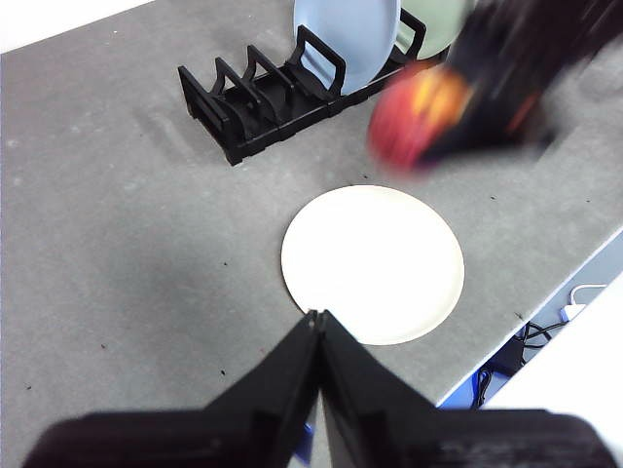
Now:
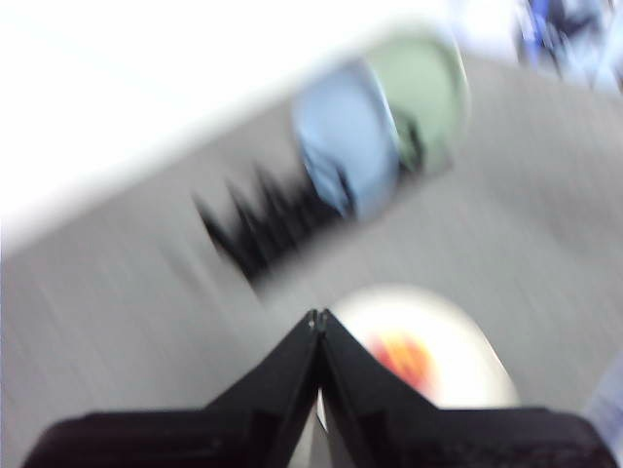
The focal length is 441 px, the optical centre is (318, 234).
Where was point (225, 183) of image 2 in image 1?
[208, 54]
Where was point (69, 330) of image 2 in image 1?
[33, 183]
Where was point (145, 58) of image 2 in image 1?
out of view
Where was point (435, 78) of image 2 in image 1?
out of view
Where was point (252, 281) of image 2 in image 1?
[231, 158]
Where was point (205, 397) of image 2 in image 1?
[177, 262]
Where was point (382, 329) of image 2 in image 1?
[358, 218]
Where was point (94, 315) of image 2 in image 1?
[61, 172]
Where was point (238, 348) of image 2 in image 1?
[212, 221]
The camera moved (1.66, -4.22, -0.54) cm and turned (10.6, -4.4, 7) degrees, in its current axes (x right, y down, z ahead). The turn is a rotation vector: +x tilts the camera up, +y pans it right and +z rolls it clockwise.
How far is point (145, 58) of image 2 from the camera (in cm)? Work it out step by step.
Match in image 1: out of view, so can't triangulate
Depth ≈ 75.3 cm
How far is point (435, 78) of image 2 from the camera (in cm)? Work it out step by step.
Match in image 1: out of view, so can't triangulate
Depth ≈ 67.4 cm
